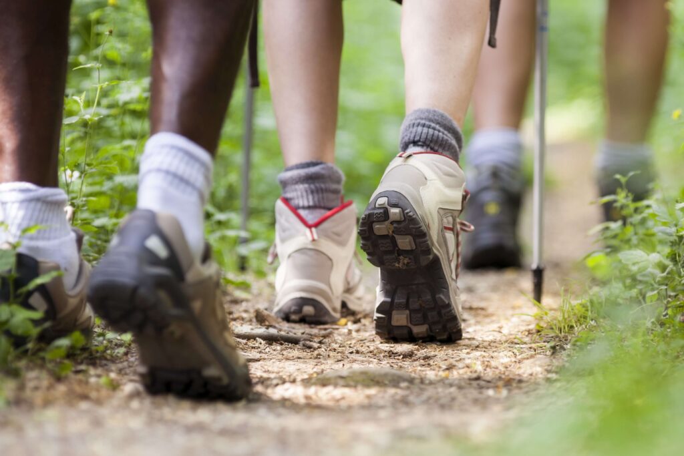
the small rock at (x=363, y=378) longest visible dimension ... 0.1 m.
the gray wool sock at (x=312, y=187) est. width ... 0.1 m.
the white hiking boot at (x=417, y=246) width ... 0.1 m.
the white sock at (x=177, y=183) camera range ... 1.1 m.
